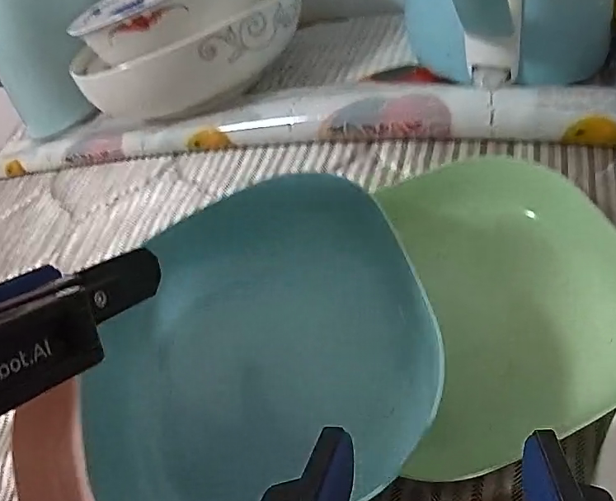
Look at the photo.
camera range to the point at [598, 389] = 170 millimeters
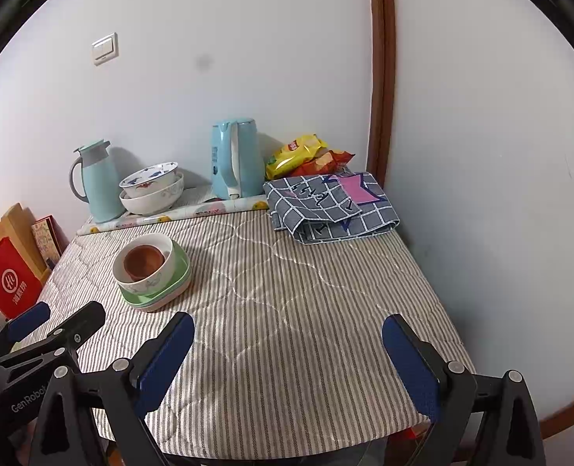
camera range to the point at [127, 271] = 329 millimeters
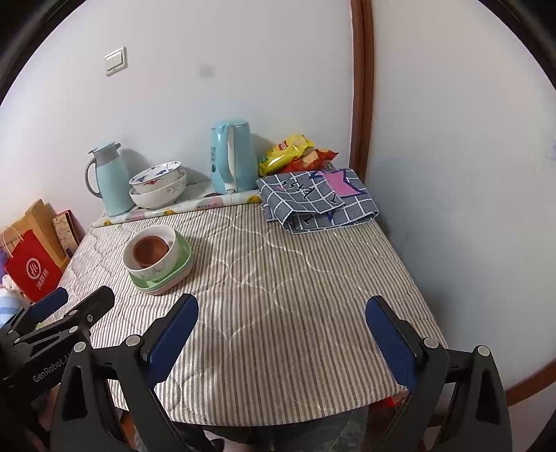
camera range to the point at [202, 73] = 480 millimeters
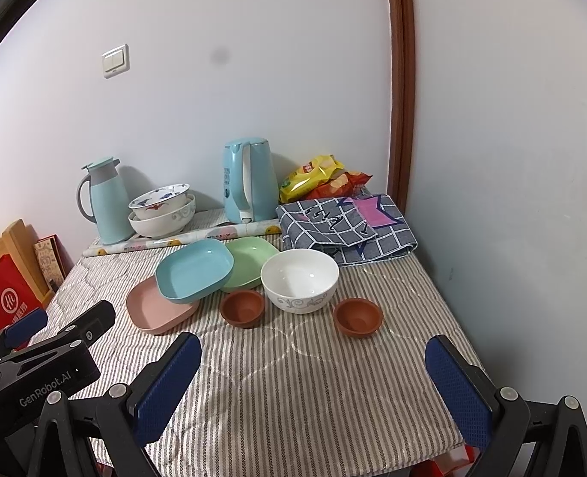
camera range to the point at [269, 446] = 233 millimeters
